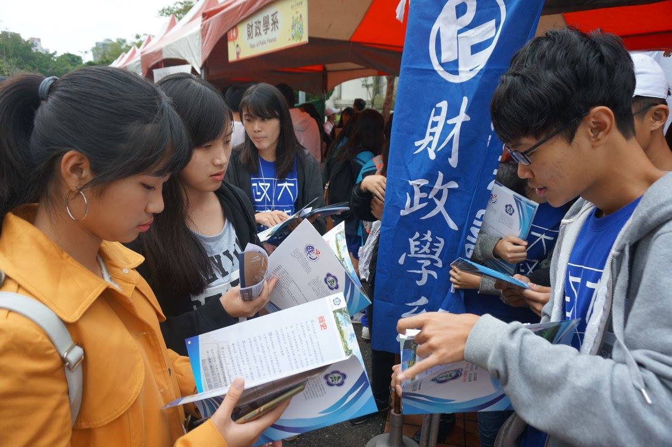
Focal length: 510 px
Operator: What's the depth to the woman in blue t-shirt near 273,161?
A) 4335mm B) 2014mm C) 936mm
Robot: B
Operator: What's the z-distance of the open brochure near 463,378 from the camera?
A) 483mm B) 1885mm C) 954mm
Robot: C
Operator: By what amount is the black-rimmed eyeglasses near 527,152 deeper than the spot at 79,154?
A) 163mm B) 295mm C) 533mm D) 90mm
Robot: A
